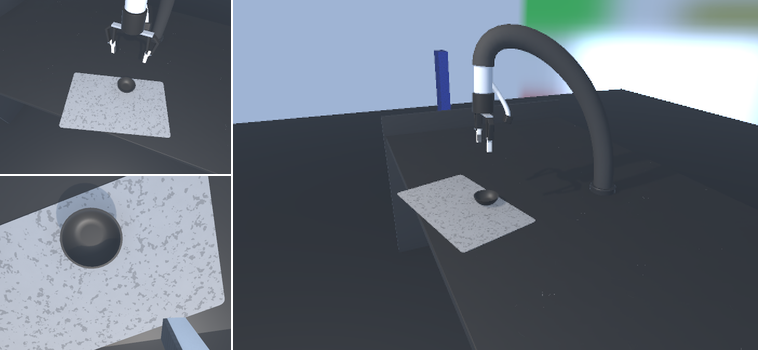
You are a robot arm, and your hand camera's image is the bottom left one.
The distance from the camera to the bowl at column 91, row 238 is 274 mm.
Pixel column 18, row 309 is at a depth of 309 mm.
Checking pixel column 88, row 250 against pixel column 212, row 307, the farther from the camera turns out to be pixel column 212, row 307.
